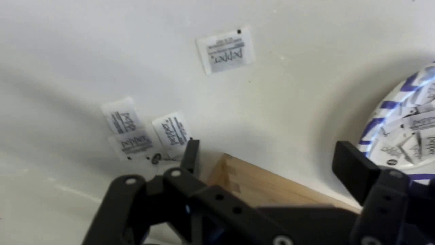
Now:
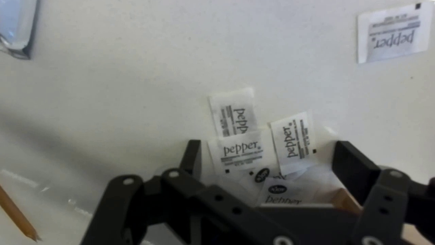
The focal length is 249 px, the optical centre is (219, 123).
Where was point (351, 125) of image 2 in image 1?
[213, 118]
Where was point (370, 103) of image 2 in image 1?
[223, 101]
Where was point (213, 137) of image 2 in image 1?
[111, 134]
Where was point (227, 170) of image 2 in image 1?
[129, 157]
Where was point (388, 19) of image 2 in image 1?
[219, 42]
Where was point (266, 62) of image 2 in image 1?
[136, 79]
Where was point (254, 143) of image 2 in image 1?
[142, 136]
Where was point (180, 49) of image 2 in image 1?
[69, 75]
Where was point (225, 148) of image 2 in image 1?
[122, 142]
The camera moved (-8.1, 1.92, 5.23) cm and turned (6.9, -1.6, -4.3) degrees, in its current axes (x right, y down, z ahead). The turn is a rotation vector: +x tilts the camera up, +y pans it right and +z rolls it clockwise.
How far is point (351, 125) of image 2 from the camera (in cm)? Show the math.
Same point in image 1: (213, 118)
Lens distortion: small
Corrected for the turn = (213, 118) rotated by (-6.9, 1.6, 4.3) degrees = (219, 148)
Parallax in x = 219 - 351 = -132 px
Pixels from centre = 219 - 219 = 0 px
Depth = (focal length * move right - pixels from centre * move ahead) / parallax = (249 * (-8.1) - 0 * 5.23) / (-132) = (-2016.9 - 0) / (-132) = -2016.9 / (-132) = 15.3 cm
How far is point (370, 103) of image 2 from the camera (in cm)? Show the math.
Same point in image 1: (223, 101)
Lens distortion: small
Corrected for the turn = (223, 101) rotated by (-6.9, 1.6, 4.3) degrees = (230, 132)
Parallax in x = 230 - 370 = -140 px
Pixels from centre = 230 - 219 = 11 px
Depth = (focal length * move right - pixels from centre * move ahead) / parallax = (249 * (-8.1) - 11 * 5.23) / (-140) = (-2016.9 - 57.53) / (-140) = -2074.43 / (-140) = 14.8 cm
